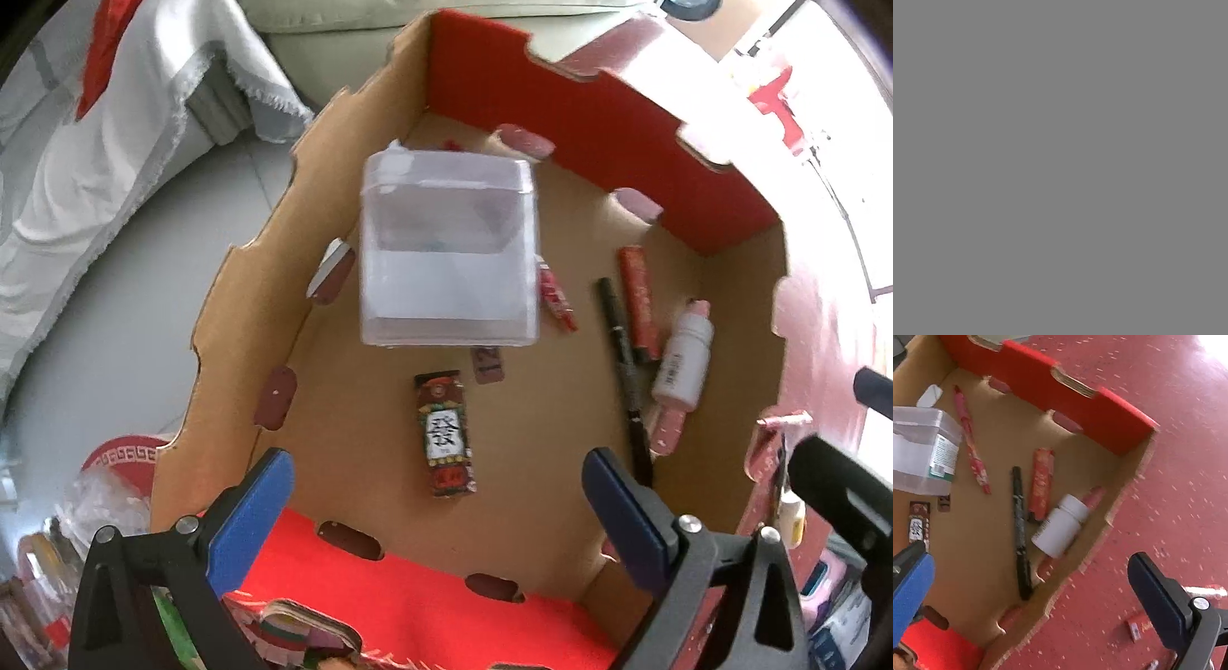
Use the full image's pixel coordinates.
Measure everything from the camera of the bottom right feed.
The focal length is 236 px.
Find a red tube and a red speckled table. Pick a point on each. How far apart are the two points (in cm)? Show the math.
Red tube: at (1039, 484), depth ≈ 22.8 cm
Red speckled table: at (1218, 453), depth ≈ 23.0 cm
Gap across the image ≈ 23.8 cm
Depth gap = 23.0 − 22.8 = 0.2 cm
Total distance = √(gap across the image² + depth gap²) = √(23.8² + 0.2²) = 23.8 cm
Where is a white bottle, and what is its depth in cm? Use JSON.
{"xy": [1061, 525], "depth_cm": 20.4}
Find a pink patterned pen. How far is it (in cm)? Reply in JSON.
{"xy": [971, 442], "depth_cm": 24.7}
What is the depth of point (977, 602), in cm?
22.7
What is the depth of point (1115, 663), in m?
0.207
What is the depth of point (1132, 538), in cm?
22.8
